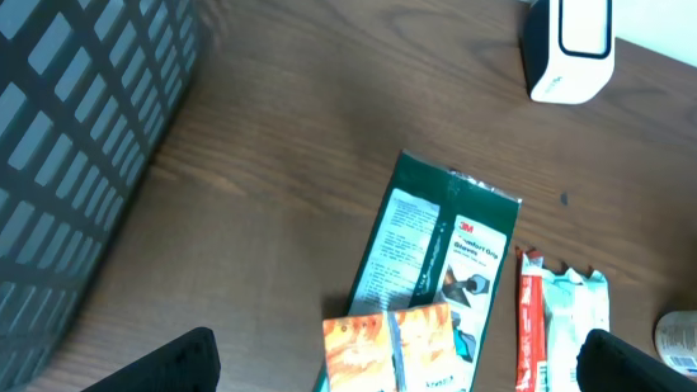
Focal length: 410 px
Query: in gripper frame, up/down to the red stick packet at pixel <532, 364>? I need it in cm. Reply in plain English.
Result: Should be 24.0 centimetres down.
Query: How far forward, along the gripper's axis, is the green packet at pixel <438, 242> from the tips of the jaws? I need it in cm. Reply in plain English.
Result: 28.2 centimetres from the fingertips.
Query: In the direction the gripper is pointing, how far off is the red stick packet at pixel <532, 364>? I need it in cm. Reply in plain English.
Result: Roughly 21.9 centimetres ahead of the tips.
Query: Find the left/right offset of the red stick packet at pixel <532, 364> relative to the tips of the gripper. I need it in cm. Reply in plain English.
Result: 13.2 centimetres to the right, approximately.
